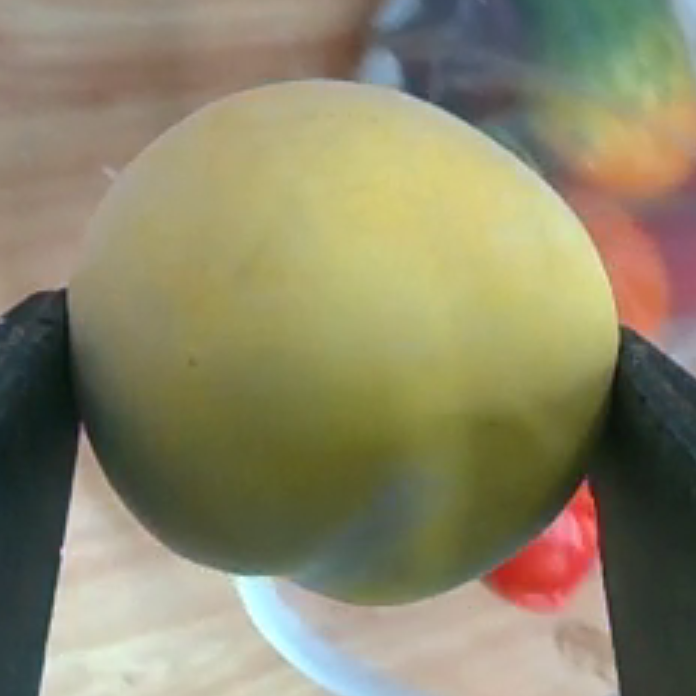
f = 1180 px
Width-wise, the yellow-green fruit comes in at 57 millimetres.
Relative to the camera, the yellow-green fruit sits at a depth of 111 millimetres.
